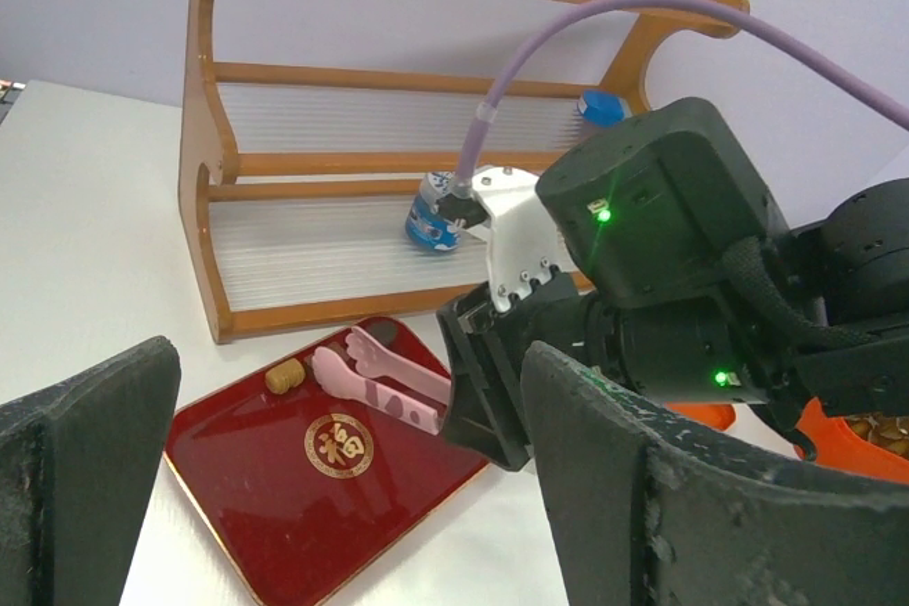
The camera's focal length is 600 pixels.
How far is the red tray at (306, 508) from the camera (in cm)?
45.8
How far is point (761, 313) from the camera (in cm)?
21.1
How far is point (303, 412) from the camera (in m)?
0.483
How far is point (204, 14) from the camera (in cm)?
44.4
